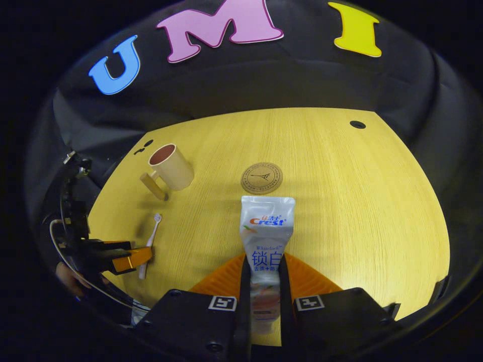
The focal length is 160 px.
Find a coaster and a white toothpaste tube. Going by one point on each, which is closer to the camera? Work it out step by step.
Coaster: at (261, 178), depth ≈ 36.1 cm
White toothpaste tube: at (266, 226), depth ≈ 10.0 cm
Comparison: 10.0 < 36.1
Answer: white toothpaste tube
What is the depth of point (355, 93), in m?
0.418
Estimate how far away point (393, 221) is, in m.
0.223
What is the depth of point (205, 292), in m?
0.075
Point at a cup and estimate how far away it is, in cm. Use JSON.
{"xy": [171, 167], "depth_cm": 32.1}
